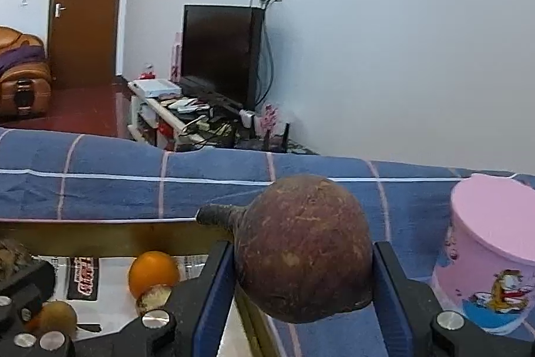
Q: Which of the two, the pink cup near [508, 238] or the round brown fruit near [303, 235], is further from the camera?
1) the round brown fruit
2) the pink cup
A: 2
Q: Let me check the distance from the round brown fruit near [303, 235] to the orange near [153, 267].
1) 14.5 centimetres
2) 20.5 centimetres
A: 1
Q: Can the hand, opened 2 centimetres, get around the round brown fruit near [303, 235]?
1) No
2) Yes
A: 1
